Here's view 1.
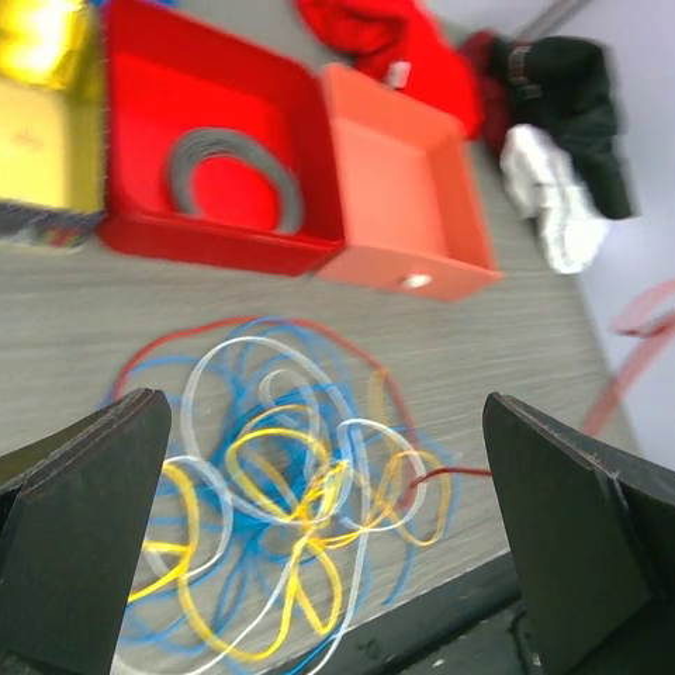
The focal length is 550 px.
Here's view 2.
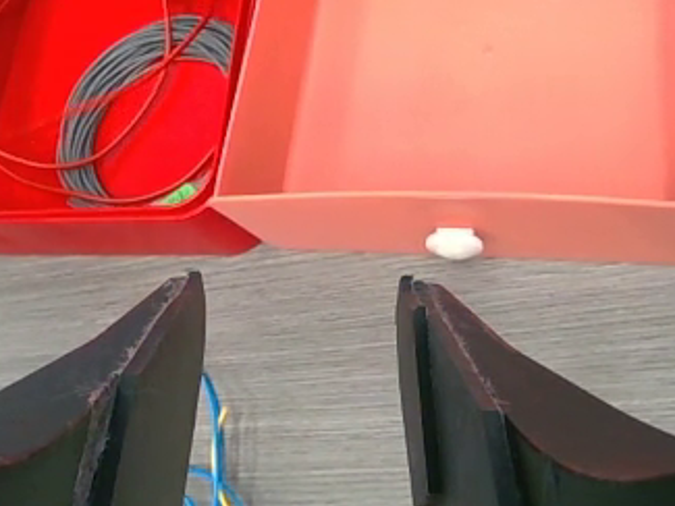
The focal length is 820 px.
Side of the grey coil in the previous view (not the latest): left.
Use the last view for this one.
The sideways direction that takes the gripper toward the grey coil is left.
